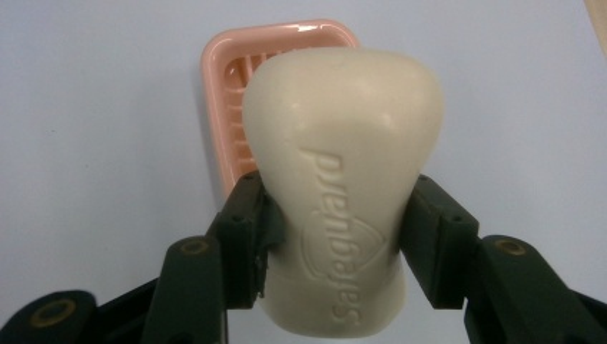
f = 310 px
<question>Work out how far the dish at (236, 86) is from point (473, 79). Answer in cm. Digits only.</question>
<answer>15.5</answer>
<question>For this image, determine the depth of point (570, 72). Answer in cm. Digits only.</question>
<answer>21.8</answer>
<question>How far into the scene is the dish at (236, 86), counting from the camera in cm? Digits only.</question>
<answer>16.9</answer>
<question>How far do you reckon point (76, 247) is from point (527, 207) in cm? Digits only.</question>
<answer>27.1</answer>
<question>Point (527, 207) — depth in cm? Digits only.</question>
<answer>20.3</answer>
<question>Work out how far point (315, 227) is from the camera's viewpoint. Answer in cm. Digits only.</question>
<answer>8.1</answer>
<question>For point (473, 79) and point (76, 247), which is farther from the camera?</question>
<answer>point (473, 79)</answer>
